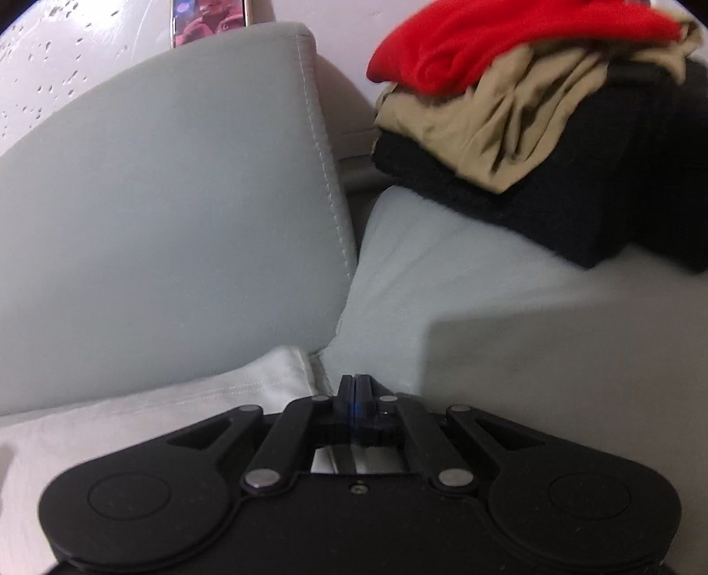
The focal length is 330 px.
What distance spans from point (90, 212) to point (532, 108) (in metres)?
0.314

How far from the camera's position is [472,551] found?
3.8 cm

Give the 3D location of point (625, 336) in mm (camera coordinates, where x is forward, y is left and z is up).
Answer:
(82, -85, -10)

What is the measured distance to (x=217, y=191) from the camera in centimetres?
20.5

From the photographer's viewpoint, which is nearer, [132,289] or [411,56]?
[411,56]

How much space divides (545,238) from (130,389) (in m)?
0.253

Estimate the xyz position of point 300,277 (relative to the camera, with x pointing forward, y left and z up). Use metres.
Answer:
(0.222, 0.044, 0.020)

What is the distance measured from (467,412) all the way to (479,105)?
147 mm

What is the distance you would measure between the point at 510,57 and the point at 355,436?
189 mm

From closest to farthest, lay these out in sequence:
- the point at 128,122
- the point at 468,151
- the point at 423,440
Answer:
the point at 423,440, the point at 468,151, the point at 128,122

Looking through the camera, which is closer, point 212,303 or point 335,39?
point 212,303

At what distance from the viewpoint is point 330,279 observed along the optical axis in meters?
0.226

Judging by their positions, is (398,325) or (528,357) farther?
(398,325)

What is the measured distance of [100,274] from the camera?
20.0 centimetres

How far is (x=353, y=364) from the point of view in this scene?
0.174 meters

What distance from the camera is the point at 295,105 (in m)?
0.203

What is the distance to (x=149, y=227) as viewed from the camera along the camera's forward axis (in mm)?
201

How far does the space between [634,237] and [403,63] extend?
0.611 ft

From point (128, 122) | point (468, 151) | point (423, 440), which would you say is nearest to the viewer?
point (423, 440)

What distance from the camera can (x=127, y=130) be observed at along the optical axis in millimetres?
183

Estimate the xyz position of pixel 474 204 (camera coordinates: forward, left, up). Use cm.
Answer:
(15.9, -5.8, 5.4)

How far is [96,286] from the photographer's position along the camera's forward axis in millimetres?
201

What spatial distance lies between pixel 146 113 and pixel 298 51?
0.129 m
